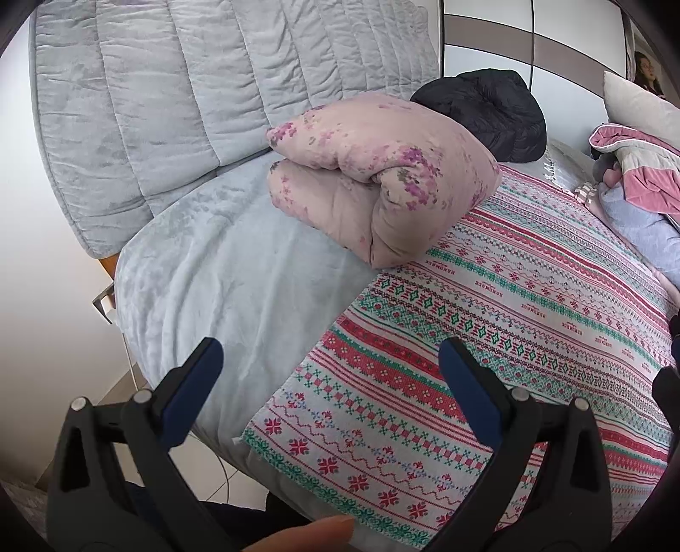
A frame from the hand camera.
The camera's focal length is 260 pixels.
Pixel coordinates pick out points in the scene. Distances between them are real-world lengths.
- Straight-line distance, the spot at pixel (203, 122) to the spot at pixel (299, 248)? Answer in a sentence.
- The vector from the spot at pixel (203, 122) to the spot at pixel (299, 248) has a length of 363mm.
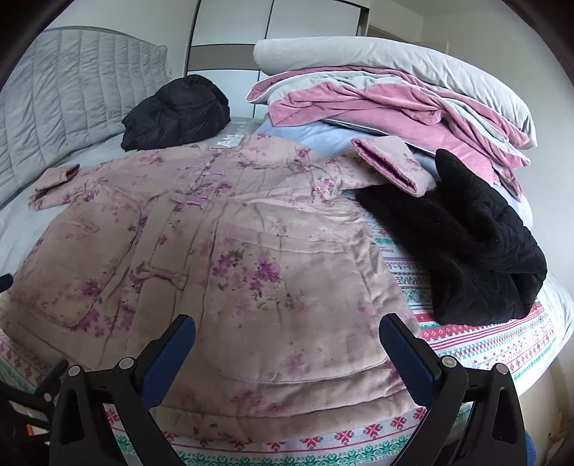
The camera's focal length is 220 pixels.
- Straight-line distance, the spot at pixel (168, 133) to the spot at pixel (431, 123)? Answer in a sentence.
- The vector from the spot at pixel (168, 133) to the spot at pixel (431, 123) has a length of 819mm.
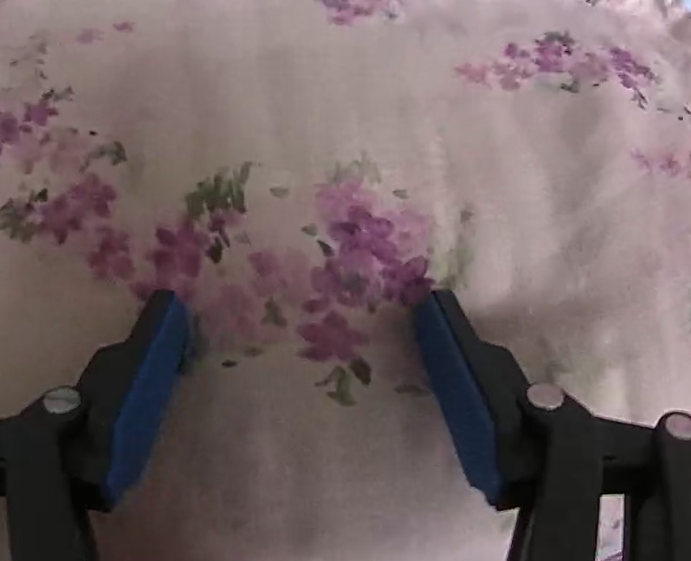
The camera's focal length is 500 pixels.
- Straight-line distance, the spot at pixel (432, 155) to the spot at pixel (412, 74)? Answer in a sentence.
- The vector from the spot at pixel (432, 155) to the spot at pixel (412, 74) has a length of 40mm.
